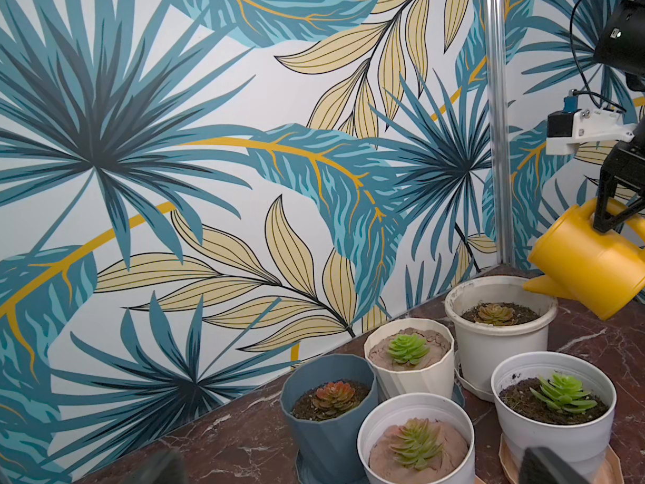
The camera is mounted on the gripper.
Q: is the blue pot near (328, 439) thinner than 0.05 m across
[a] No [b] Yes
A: [a]
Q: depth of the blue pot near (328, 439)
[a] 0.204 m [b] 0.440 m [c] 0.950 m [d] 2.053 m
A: [b]
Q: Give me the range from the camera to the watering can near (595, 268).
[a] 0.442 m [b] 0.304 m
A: [a]
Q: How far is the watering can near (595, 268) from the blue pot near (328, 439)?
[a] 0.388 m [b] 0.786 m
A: [a]
